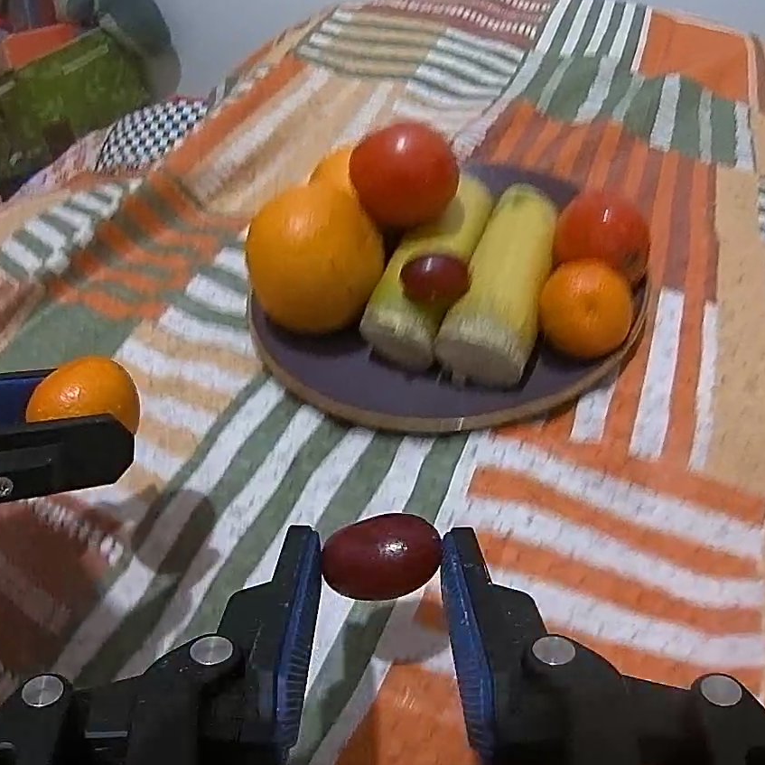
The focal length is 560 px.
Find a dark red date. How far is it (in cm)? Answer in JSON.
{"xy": [388, 555], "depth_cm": 11.5}
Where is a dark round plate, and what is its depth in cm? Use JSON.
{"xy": [333, 372], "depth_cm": 23.6}
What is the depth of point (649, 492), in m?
0.182
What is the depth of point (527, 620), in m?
0.087
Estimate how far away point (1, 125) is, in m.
1.114
